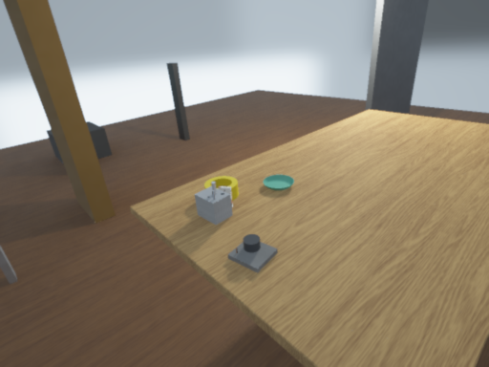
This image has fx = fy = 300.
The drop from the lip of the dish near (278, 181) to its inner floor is 0.5 inches.
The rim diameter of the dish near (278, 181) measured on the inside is 4.3 inches.
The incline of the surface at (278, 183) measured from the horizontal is 4 deg.
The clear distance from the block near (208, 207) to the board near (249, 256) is 5.0 inches.
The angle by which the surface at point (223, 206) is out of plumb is 0 deg.
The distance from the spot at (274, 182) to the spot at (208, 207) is 12.6 inches.
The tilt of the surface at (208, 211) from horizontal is 90 deg.
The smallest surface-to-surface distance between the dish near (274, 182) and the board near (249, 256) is 10.9 inches.
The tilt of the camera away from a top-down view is 64 deg.
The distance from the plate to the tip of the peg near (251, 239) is 1.0 inches.
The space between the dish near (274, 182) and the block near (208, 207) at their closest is 7.3 inches.
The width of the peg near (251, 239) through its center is 1.7 inches.
